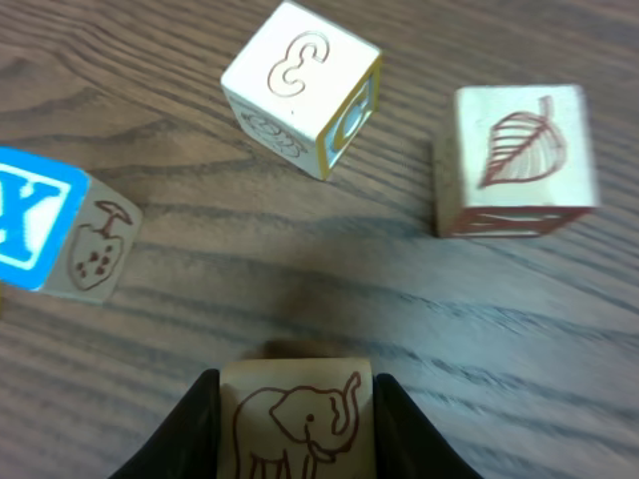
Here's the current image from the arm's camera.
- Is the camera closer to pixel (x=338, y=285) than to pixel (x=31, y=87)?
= Yes.
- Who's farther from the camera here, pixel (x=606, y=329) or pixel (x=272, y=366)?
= pixel (x=606, y=329)
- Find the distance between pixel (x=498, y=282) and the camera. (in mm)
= 121
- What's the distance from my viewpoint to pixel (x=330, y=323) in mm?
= 121
